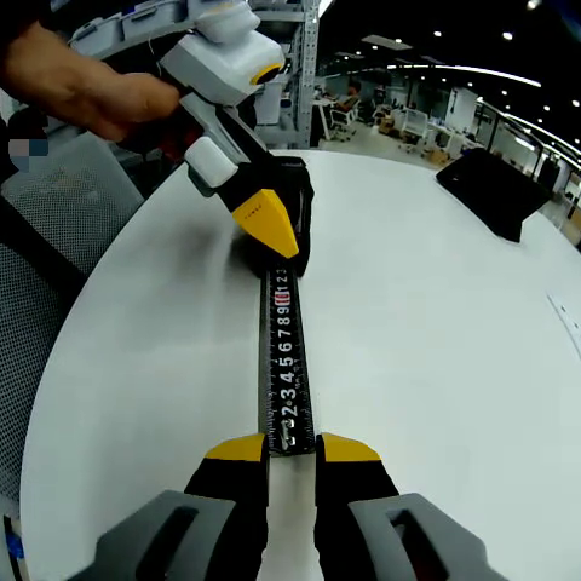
Input: How wide does the hand have to open to take the tape measure?
Output: about 2.6 centimetres
Input: camera to the tape measure distance pls
Output: about 11.8 centimetres
